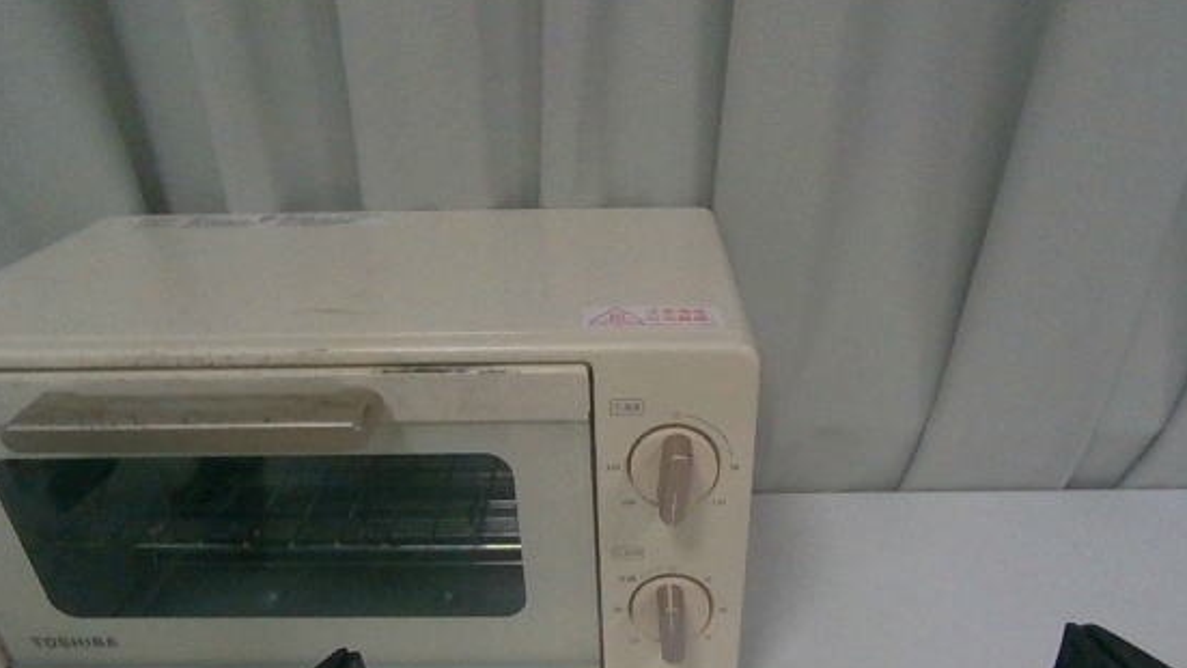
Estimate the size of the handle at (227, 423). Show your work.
Actual size ≈ 13.4 cm
Edge pixels: (9, 423), (373, 423)
Size in pixels = 373 - 9 = 364 px
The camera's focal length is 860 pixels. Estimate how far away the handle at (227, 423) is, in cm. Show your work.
Depth = focal length * actual size / size in pixels = 860 * 13.4 / 364 = 31.7 cm
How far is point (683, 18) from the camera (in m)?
0.431
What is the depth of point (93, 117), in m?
0.467
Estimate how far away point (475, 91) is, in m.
0.455
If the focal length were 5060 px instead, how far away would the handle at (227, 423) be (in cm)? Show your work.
Depth = focal length * actual size / size in pixels = 5060 * 13.4 / 364 = 186.3 cm
